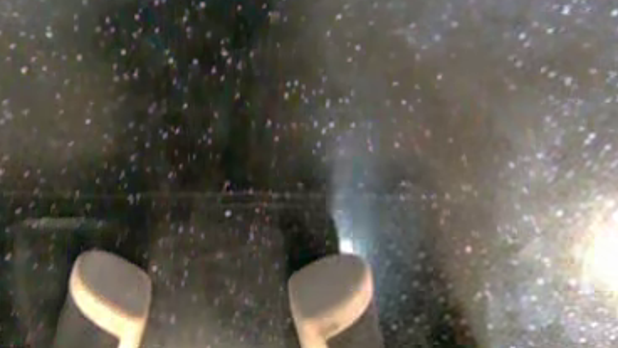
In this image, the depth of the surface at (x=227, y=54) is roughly 8.1 centimeters.
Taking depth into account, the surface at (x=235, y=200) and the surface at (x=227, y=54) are 2.2 centimeters apart.
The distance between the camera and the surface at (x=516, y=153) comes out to 9.5 centimeters.
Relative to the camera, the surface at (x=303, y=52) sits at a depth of 8.3 centimeters.
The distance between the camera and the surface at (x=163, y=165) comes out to 8.2 centimeters.
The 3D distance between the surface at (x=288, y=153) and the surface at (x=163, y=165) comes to 1.9 centimeters.
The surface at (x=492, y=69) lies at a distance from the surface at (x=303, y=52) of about 2.9 centimeters.
